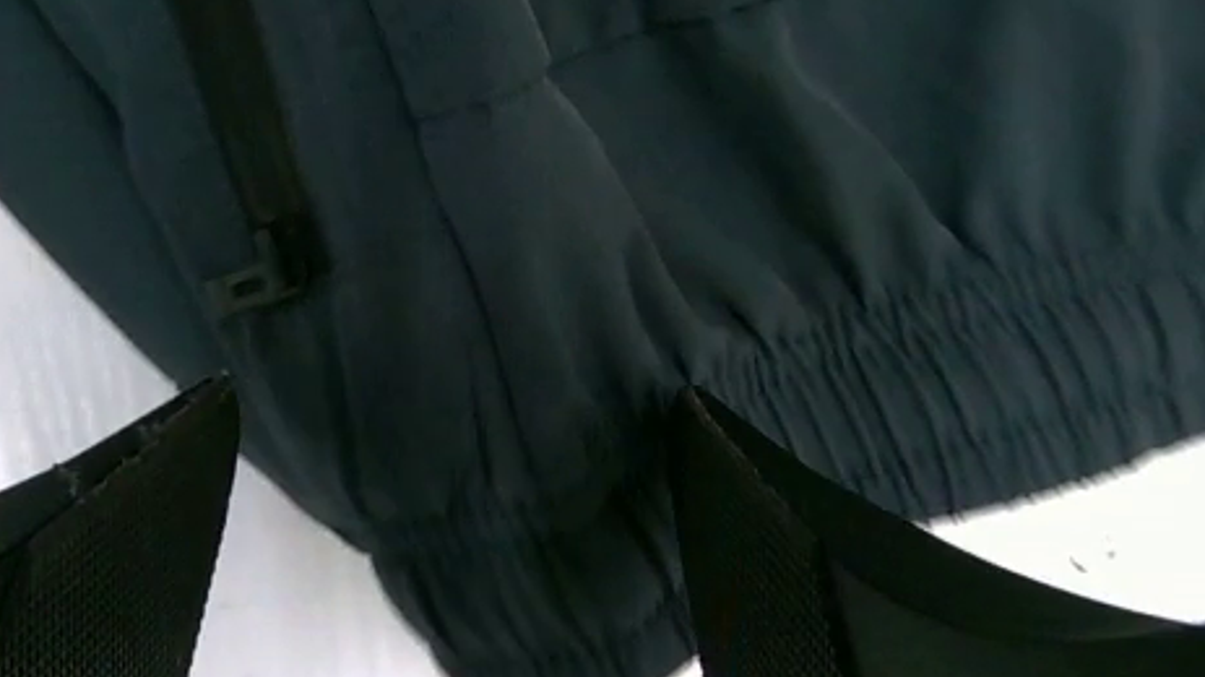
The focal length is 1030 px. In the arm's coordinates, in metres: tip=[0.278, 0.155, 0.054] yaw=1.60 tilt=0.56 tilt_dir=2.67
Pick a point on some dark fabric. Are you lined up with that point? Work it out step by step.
Dark fabric: pixel (782, 35)
Going straight down, the gripper lands at: (449, 404)
Gap right in the image: about 0.054 m
Gap up in the image: about 0.048 m
Image right, in the arm's axes = (cos(yaw), sin(yaw)) = (cos(1.60), sin(1.60)) = (-0.029, 1.000)
Image up, in the arm's axes = (-sin(yaw), cos(yaw)) = (-1.000, -0.029)
Move = gap right * image right + gap up * image up = 0.054 * (-0.029, 1.000) + 0.048 * (-1.000, -0.029) = (-0.050, 0.053) m
Target = tip + move = (0.278, 0.155) + (-0.050, 0.053) = (0.228, 0.208) m
Distance to move = sqrt((-0.050)^2 + 0.053^2) = 0.073 m
Lined up (within 0.02 m)? 0.073 >= 0.02, so no
